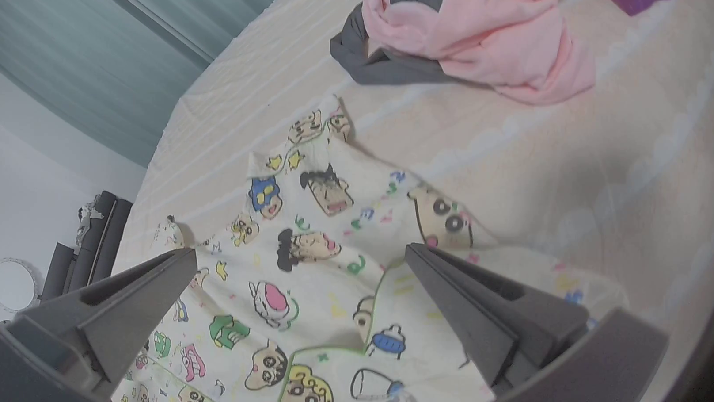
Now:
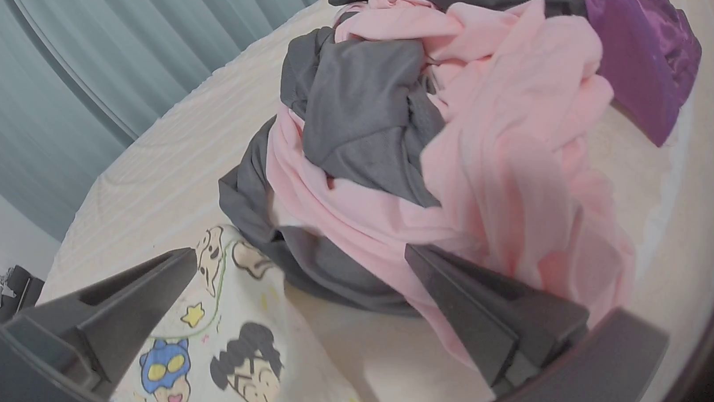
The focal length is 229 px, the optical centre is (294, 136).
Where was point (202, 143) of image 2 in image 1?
[294, 38]
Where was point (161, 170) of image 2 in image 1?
[257, 66]
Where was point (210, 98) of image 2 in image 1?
[289, 10]
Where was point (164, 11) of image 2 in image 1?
out of view
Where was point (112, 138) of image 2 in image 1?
[190, 63]
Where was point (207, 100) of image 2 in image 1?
[287, 11]
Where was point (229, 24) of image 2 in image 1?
out of view
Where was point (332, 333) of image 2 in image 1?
[413, 99]
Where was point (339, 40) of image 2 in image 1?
out of view
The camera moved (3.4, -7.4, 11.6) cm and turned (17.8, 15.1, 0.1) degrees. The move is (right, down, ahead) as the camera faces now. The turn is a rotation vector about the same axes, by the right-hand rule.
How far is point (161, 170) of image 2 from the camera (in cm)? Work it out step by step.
In image 1: (257, 66)
Lens distortion: too large to triangulate
Estimated depth ≈ 43.3 cm
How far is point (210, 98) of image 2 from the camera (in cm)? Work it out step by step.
In image 1: (289, 10)
Lens distortion: too large to triangulate
Estimated depth ≈ 61.9 cm
